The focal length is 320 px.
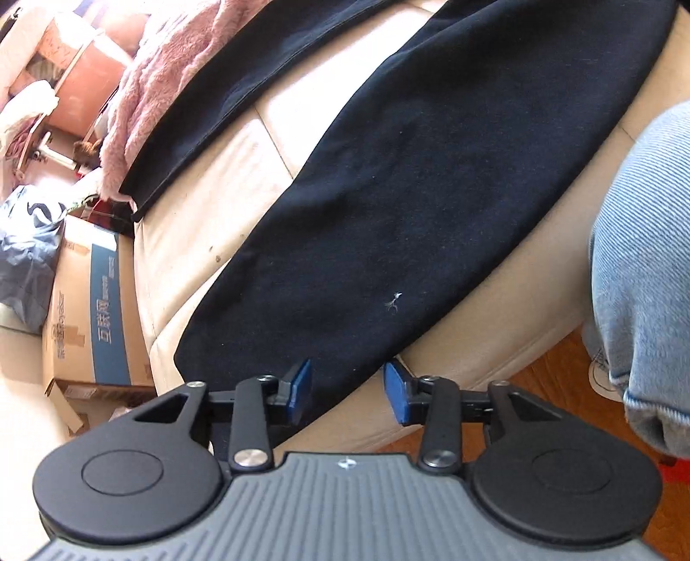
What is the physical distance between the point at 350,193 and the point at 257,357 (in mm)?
111

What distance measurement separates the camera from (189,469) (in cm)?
5.1

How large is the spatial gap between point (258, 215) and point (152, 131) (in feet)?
0.815

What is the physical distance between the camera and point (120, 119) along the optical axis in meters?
0.337

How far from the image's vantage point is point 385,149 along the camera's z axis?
0.173m

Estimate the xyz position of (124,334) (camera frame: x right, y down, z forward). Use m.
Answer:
(-0.720, 0.155, 0.860)

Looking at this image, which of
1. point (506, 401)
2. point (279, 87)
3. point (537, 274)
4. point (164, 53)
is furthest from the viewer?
point (164, 53)

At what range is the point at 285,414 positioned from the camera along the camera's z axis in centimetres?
9.4

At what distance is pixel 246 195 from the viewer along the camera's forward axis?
243mm

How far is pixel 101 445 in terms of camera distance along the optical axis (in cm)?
5.1

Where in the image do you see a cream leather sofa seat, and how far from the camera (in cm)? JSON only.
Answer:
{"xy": [208, 202], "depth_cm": 27.0}

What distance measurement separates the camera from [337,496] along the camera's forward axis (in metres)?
0.050

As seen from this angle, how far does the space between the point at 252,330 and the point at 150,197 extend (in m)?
0.249

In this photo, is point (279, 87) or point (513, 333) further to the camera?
point (279, 87)

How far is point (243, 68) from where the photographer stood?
0.289m

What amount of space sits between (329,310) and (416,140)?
0.108 meters

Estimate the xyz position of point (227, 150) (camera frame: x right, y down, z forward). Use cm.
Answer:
(-11.6, -13.3, 28.0)

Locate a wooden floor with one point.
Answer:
(556, 388)
